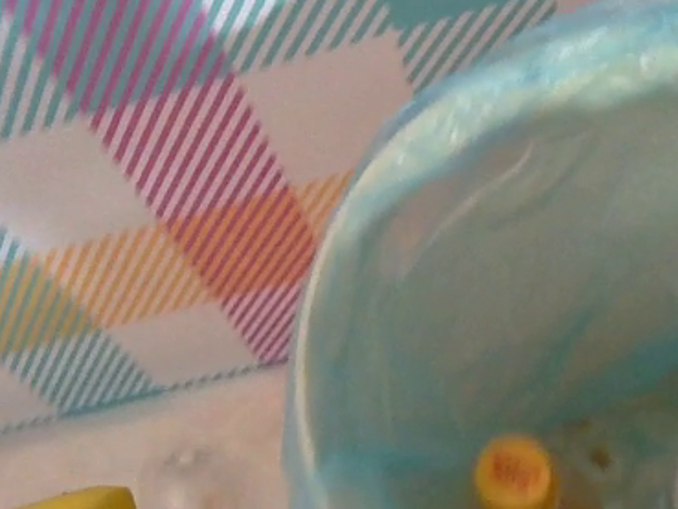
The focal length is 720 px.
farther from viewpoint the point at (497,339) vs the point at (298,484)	the point at (497,339)
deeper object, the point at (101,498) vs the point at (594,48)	the point at (594,48)
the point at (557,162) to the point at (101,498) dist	265 millimeters
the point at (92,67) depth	386 millimeters
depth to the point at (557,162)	311 millimeters
